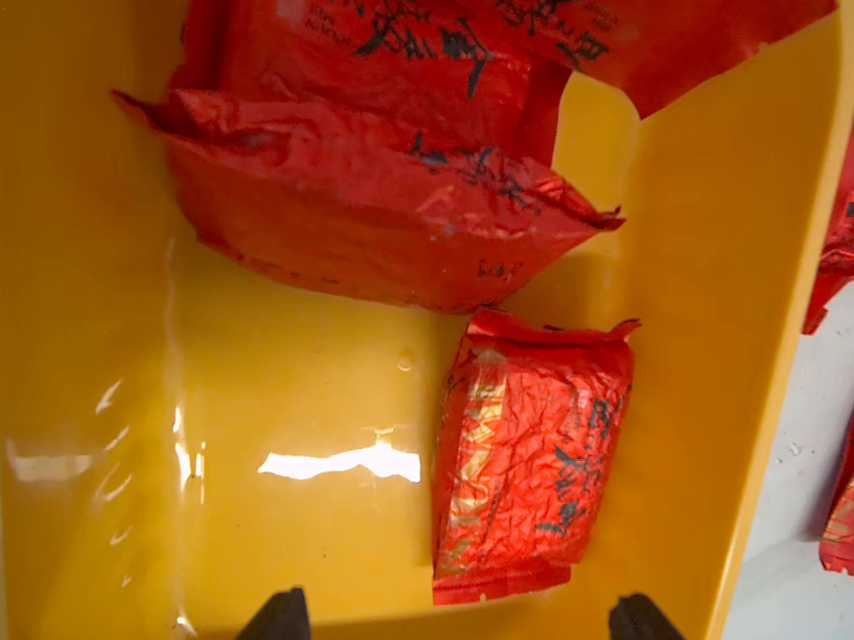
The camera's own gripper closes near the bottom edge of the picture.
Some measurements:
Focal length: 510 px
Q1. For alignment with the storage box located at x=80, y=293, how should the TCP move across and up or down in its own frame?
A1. 79 mm to the left / 47 mm up

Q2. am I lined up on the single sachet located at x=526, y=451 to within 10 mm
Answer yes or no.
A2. no

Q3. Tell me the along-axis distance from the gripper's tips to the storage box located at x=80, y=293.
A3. 35 mm

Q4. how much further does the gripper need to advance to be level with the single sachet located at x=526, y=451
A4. 61 mm

